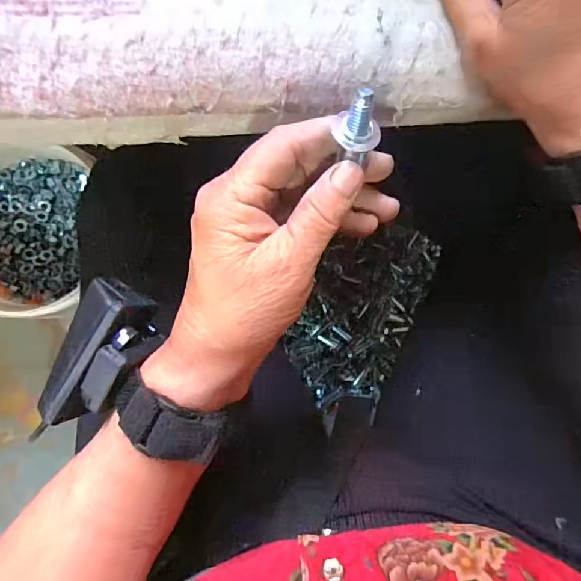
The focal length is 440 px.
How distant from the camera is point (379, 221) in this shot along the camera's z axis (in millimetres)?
216

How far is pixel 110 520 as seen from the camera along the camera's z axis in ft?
0.673

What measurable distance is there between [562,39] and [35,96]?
0.783ft

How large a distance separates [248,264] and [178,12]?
0.436ft

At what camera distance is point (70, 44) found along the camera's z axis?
0.200 meters

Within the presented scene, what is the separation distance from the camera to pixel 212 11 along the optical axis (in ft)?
0.682

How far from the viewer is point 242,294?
17.9 cm

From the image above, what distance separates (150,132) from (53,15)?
66 mm

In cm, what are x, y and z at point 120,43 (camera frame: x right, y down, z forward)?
(-8.1, -11.8, 20.3)

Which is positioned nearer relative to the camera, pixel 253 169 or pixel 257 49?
pixel 253 169

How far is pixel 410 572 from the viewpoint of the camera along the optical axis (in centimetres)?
23.7

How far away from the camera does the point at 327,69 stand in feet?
0.712

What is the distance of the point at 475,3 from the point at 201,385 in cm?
22.5

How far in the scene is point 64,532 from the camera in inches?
8.15

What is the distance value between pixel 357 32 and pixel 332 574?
0.286 metres

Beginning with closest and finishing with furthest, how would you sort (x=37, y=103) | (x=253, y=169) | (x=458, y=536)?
(x=253, y=169) < (x=37, y=103) < (x=458, y=536)

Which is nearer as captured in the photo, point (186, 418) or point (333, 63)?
point (186, 418)

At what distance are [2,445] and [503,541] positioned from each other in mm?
744

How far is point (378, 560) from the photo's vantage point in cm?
24.5

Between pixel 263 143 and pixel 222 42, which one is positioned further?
pixel 222 42

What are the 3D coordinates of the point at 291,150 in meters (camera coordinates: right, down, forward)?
(0.000, -0.060, 0.184)

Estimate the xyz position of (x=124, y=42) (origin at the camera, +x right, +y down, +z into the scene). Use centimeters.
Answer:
(-7.9, -11.8, 20.3)

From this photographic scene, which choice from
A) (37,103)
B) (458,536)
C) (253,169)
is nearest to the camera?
(253,169)
